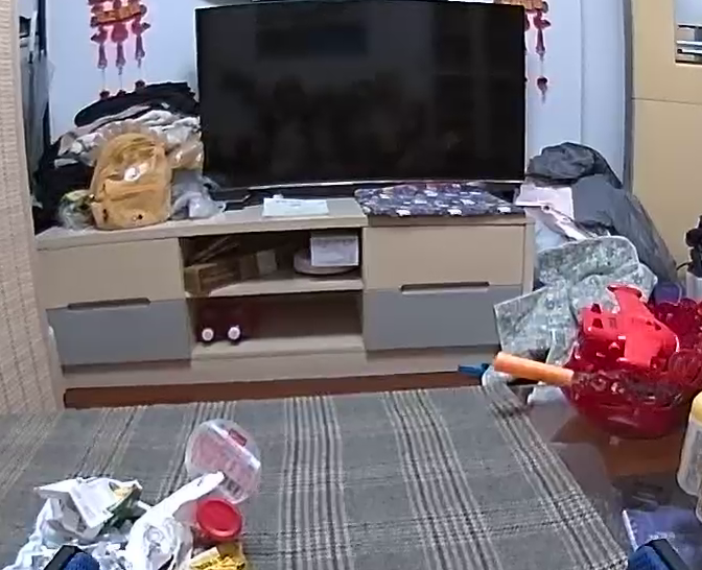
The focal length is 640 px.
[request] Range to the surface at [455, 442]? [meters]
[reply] Estimated at 0.69 metres.
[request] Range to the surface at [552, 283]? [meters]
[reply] Estimated at 1.87 metres.
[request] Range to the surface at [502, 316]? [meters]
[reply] Estimated at 1.84 metres.
